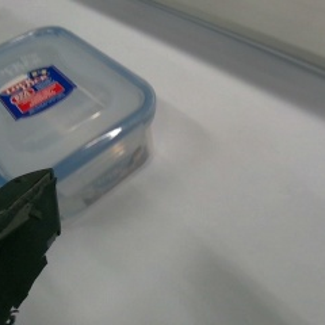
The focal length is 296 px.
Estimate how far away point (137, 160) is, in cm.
19.4
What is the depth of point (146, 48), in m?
0.271
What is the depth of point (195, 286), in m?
0.148
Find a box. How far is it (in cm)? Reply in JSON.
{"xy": [45, 113], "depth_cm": 15.1}
